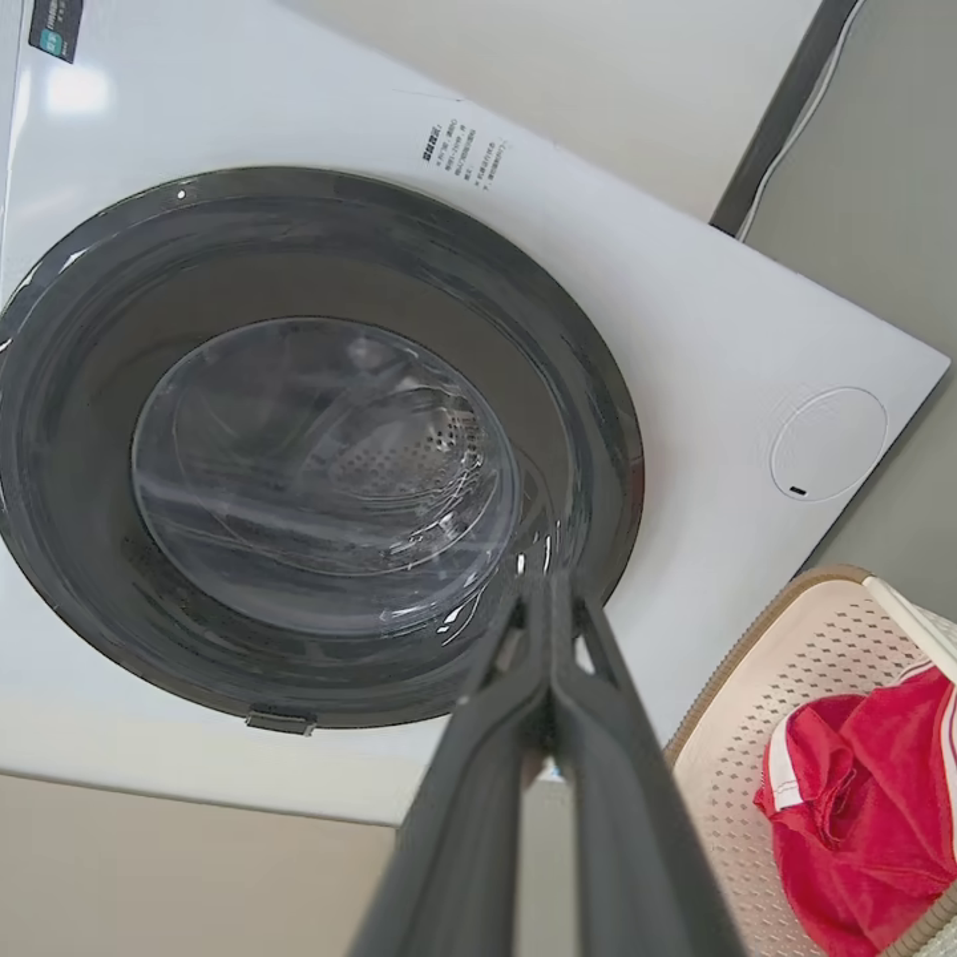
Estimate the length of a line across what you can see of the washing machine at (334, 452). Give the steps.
True size ≈ 55.7 cm
Endpoints: (288, 733), (399, 64)
Size in the image = √((399 - 288)² + (733 - 64)²) = 678 px
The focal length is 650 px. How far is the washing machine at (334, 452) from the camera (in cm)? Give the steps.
Distance from the camera = focal length × true size / size in the image = 650 × 55.7 / 678 = 53.4 cm
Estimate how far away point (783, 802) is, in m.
0.539
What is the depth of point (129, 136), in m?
0.404
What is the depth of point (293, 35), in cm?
39.4
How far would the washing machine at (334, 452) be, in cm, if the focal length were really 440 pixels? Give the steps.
Distance from the camera = focal length × true size / size in the image = 440 × 55.7 / 678 = 36.1 cm
